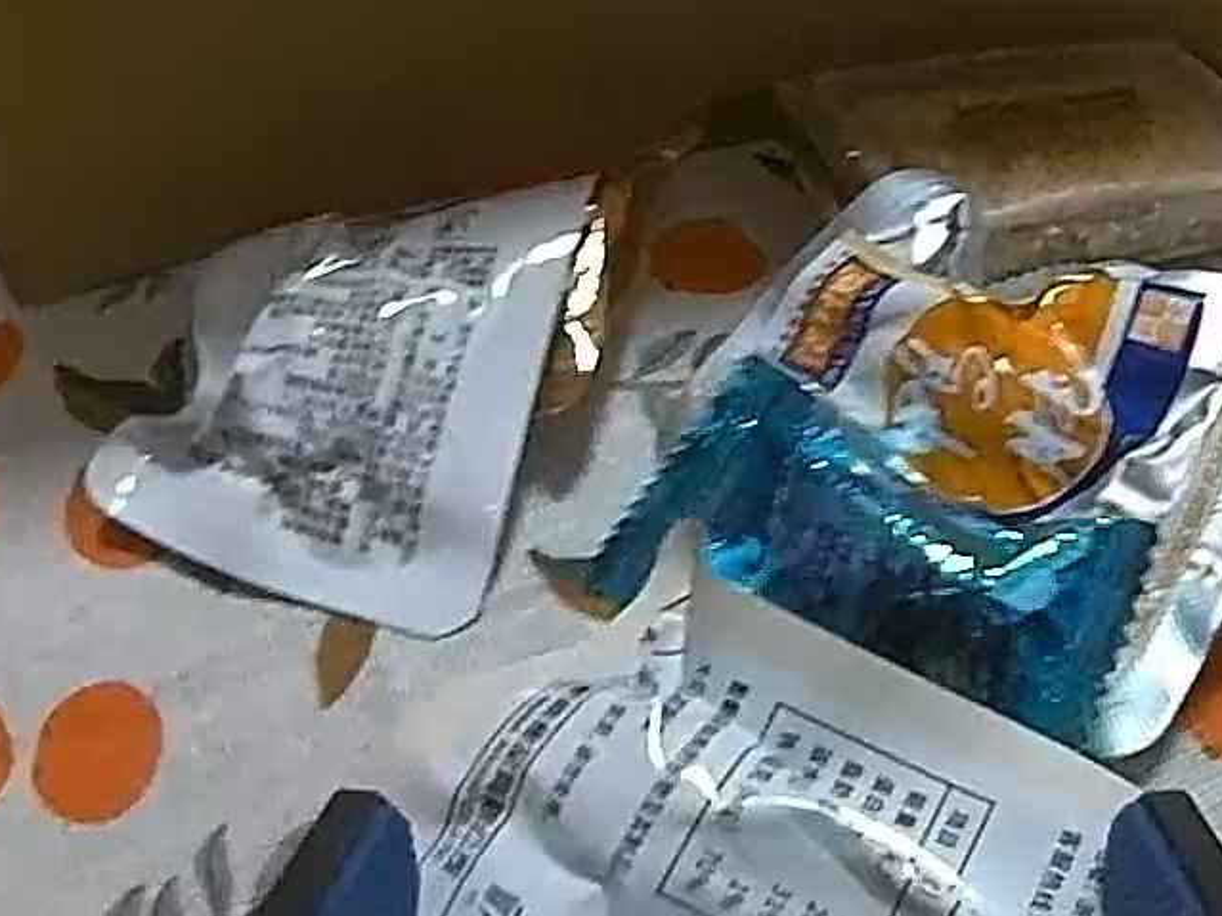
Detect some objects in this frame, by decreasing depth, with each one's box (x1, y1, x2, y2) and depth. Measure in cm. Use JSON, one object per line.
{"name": "white snack packet", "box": [84, 178, 595, 637], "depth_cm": 15.4}
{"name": "shiny blue candy wrapper", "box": [583, 358, 1155, 746], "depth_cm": 14.2}

